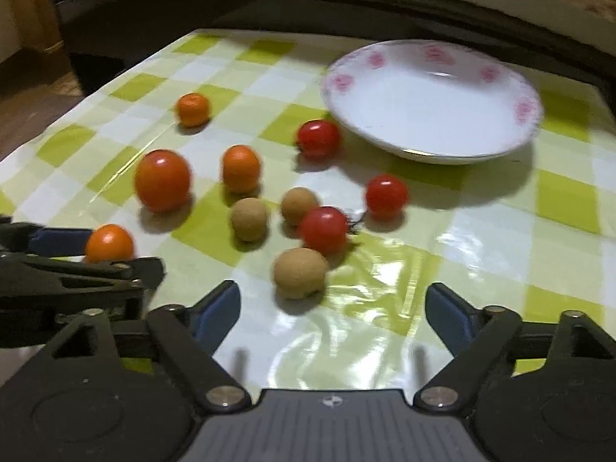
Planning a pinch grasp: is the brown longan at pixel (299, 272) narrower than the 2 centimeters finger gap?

Nope.

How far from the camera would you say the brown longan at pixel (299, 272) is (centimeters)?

19.1 centimeters.

